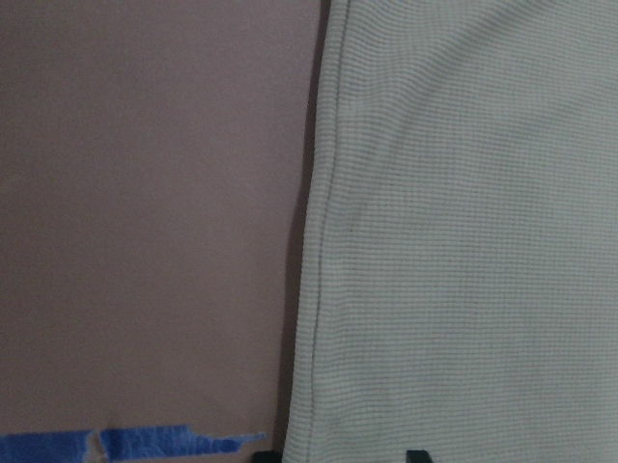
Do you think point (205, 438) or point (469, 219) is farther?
point (469, 219)

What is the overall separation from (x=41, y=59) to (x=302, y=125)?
0.08 meters

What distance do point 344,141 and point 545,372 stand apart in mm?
124

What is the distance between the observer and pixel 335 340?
15.2 centimetres

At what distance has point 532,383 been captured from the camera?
179 millimetres

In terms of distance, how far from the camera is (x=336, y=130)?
152 millimetres

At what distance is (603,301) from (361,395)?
0.378 feet

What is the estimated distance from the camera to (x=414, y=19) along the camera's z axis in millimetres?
164

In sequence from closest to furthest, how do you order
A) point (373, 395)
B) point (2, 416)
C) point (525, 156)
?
point (2, 416) < point (373, 395) < point (525, 156)

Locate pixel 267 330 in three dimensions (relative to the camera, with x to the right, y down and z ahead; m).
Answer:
(-0.014, 0.032, 0.151)

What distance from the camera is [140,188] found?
140mm

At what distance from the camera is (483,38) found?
0.17m

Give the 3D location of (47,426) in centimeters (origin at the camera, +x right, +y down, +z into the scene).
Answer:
(-7.7, 5.7, 13.2)

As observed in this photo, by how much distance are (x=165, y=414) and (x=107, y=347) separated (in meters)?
0.03

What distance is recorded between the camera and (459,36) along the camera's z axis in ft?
0.56

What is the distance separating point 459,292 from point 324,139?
0.08 meters

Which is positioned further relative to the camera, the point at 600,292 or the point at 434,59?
the point at 600,292

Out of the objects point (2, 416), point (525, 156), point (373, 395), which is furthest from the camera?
point (525, 156)

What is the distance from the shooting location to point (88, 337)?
0.445 ft

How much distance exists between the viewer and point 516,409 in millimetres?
176

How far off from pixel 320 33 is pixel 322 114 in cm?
3.0

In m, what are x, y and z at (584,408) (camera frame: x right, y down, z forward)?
(0.114, 0.072, 0.185)

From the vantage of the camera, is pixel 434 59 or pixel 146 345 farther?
pixel 434 59
